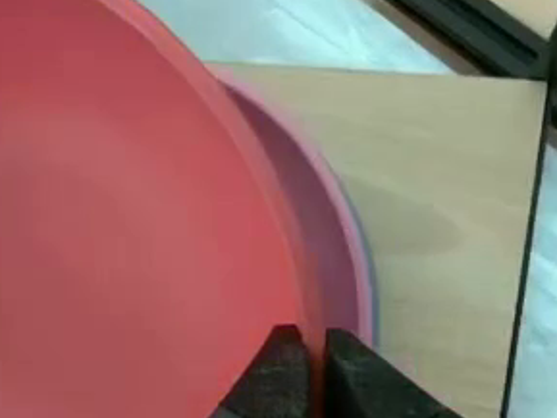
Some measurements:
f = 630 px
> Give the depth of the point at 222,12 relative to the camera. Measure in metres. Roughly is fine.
Somewhere near 0.33 m.
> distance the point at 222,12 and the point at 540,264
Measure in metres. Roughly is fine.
Close to 0.20 m.
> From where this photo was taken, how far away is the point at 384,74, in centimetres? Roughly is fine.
Roughly 25 cm from the viewpoint.
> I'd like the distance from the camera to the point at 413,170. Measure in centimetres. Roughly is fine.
It's about 24 cm away.
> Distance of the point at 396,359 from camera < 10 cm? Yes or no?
No.
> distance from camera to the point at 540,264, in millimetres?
265 mm.
